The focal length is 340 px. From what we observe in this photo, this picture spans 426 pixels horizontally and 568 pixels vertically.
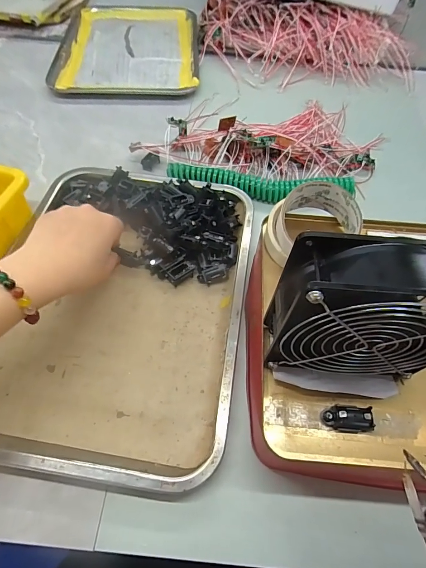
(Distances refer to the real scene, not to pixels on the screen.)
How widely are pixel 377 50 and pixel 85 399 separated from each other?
0.74 metres

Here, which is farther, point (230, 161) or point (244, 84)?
point (244, 84)

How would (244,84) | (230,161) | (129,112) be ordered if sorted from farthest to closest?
(244,84)
(129,112)
(230,161)

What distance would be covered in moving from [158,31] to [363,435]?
0.81 meters

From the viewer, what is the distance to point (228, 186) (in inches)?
17.39

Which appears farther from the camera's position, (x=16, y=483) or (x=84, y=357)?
(x=84, y=357)

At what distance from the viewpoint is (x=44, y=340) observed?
1.107ft

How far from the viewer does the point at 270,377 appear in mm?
267

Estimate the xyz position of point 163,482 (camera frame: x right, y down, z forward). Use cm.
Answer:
(-3.9, 15.6, 26.2)

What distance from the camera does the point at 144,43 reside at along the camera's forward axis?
0.67 meters

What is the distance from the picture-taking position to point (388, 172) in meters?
0.56

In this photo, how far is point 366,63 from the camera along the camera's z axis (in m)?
0.62

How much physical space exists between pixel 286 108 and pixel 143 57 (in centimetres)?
29.7

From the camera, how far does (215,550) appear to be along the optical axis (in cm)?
25.9

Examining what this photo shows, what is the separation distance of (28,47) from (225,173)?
54.3 centimetres

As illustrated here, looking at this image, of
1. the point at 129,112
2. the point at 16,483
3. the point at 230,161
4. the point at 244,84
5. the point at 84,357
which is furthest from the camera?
the point at 244,84

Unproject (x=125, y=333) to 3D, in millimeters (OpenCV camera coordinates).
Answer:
(-90, 51, 346)

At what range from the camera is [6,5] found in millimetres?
689

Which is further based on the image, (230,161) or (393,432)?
(230,161)

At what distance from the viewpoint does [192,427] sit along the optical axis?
0.30 m

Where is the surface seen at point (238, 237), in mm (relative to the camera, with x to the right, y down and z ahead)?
(30, -56, 405)

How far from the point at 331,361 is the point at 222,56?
24.95 inches

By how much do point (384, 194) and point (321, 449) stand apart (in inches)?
18.92
